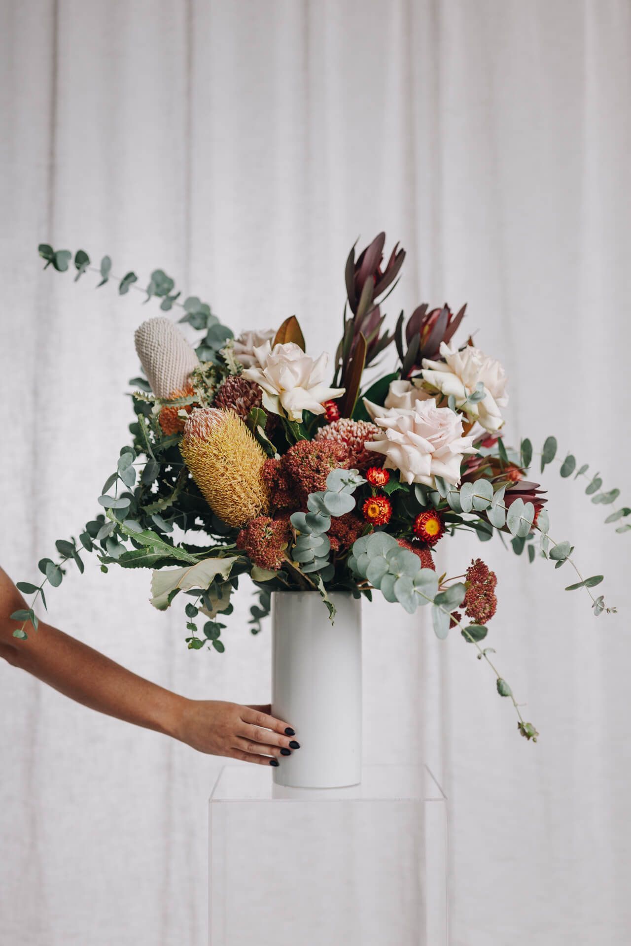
How far away from the viewer does the white banksia cone sit?
A) 2.68 m B) 1.76 m
Answer: B) 1.76 m
Less than 0.7 m between the lens and the yellow banksia flower located at [226, 464]?
A) Yes B) No
Answer: B) No
Depth estimate for the white ceramic vase located at [317, 688], please.
A) 0.62 m B) 1.71 m C) 0.87 m D) 1.22 m
Answer: B) 1.71 m
